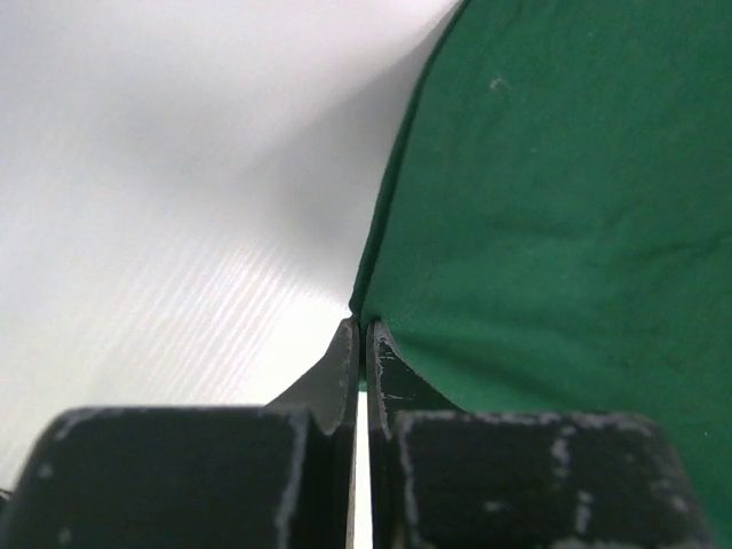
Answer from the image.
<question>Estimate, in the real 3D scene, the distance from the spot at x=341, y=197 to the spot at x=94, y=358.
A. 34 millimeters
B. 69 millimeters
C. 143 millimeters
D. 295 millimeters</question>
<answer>C.</answer>
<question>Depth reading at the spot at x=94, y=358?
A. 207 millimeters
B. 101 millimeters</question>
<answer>A.</answer>
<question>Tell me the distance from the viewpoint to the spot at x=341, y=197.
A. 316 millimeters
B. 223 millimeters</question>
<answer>B.</answer>
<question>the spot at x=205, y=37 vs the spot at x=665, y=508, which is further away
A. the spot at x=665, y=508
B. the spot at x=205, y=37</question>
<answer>B.</answer>
